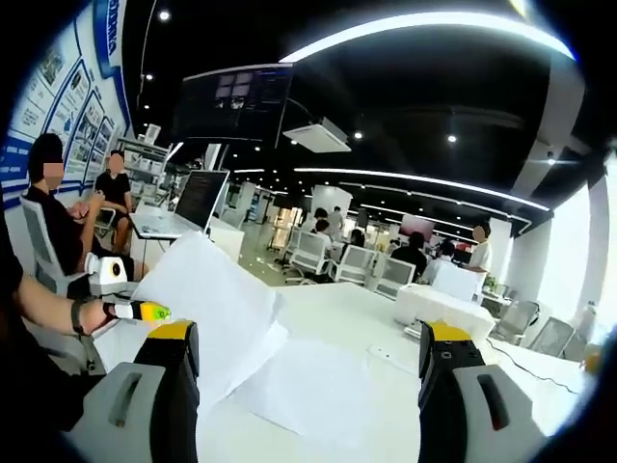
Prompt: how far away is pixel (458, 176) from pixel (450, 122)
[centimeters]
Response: 169.0cm

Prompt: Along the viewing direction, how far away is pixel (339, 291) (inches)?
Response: 38.2in

